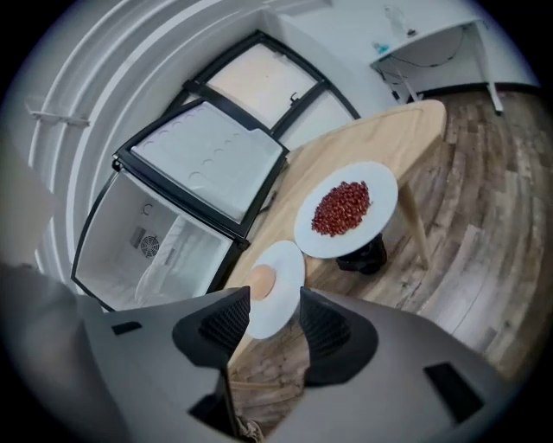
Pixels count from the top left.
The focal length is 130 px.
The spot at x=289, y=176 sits 45.8 centimetres from the camera.
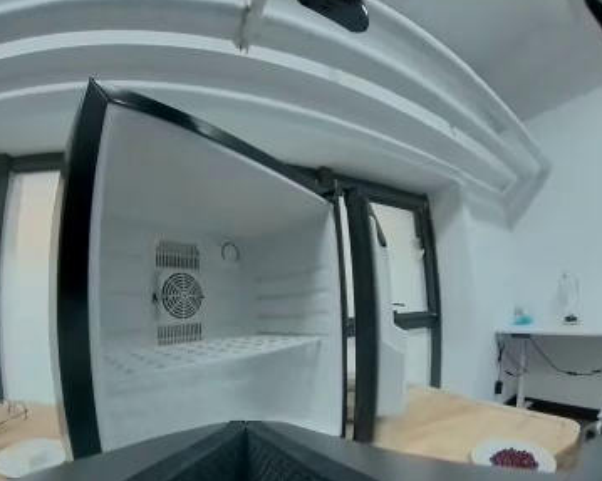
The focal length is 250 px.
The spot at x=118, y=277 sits 31.6 centimetres from the camera.
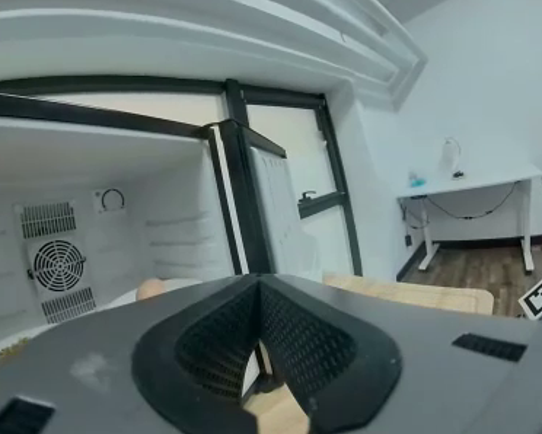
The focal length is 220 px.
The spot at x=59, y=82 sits 61.2 centimetres from the camera.
